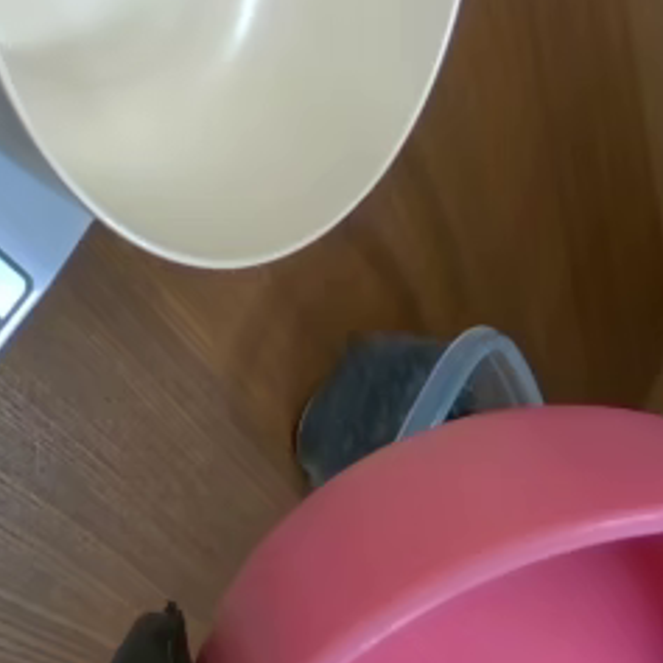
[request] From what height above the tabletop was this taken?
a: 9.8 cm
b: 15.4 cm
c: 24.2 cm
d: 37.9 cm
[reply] c
